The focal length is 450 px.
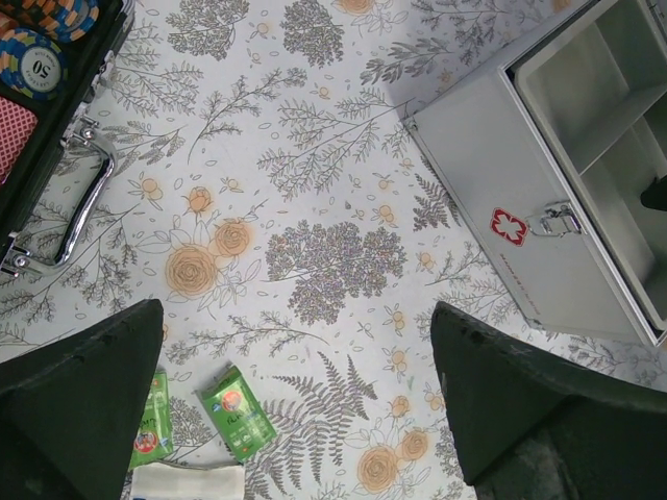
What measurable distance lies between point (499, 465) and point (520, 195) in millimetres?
297

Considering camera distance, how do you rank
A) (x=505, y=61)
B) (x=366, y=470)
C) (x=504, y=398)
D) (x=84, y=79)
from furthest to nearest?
(x=366, y=470), (x=505, y=61), (x=84, y=79), (x=504, y=398)

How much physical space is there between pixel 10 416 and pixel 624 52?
47.1 centimetres

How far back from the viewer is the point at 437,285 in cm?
43.0

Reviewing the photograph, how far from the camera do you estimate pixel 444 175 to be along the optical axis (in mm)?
421

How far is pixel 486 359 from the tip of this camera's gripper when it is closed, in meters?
0.065

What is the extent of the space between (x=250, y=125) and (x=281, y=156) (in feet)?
0.118

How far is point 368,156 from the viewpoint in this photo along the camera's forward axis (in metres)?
0.407

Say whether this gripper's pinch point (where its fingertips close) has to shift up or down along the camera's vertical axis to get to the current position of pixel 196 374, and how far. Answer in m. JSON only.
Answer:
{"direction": "down", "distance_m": 0.076}

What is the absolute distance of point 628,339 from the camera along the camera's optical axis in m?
0.372

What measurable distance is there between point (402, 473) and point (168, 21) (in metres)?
0.431

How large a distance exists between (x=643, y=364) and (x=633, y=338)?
21.8 cm

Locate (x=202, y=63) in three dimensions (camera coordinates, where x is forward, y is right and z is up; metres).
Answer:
(0.351, -0.105, 0.149)

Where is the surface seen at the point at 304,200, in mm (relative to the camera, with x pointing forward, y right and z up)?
(380, -25, 42)

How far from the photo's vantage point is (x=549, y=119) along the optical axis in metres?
0.379

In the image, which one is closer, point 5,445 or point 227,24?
point 5,445

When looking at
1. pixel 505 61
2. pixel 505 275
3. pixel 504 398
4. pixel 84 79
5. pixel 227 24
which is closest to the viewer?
pixel 504 398

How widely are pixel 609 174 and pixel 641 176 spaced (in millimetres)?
41

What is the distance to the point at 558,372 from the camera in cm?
9.0

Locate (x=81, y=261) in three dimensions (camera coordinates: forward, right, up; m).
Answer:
(0.308, -0.181, -0.009)

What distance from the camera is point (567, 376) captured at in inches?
3.46

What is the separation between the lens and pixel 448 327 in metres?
0.134

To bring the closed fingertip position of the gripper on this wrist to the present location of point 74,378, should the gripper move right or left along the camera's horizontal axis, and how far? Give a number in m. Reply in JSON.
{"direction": "left", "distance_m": 0.040}

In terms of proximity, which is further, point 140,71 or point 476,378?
point 140,71

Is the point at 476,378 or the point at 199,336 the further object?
the point at 199,336

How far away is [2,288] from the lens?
287 mm

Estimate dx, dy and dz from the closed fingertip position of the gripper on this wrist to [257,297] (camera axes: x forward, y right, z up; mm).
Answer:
(211, -48, -18)
